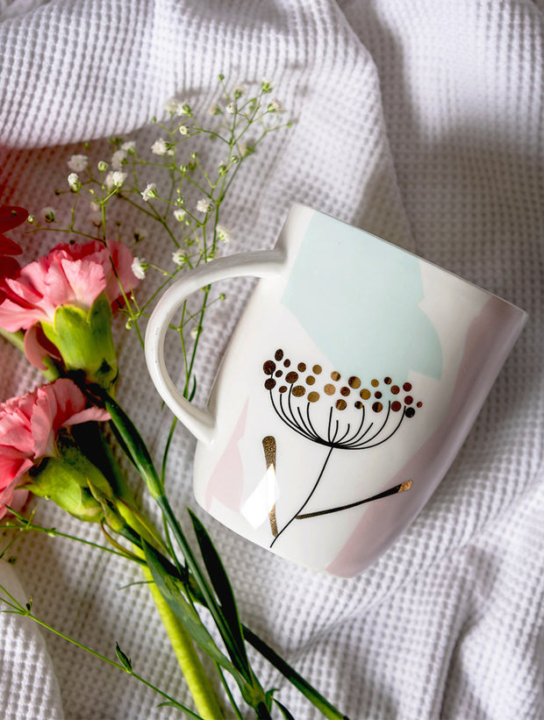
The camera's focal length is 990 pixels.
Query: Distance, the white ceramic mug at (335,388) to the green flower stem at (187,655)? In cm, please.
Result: Roughly 12.9 cm.
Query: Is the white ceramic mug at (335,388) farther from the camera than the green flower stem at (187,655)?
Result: nope
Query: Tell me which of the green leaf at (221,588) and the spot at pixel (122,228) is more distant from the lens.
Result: Farther: the spot at pixel (122,228)
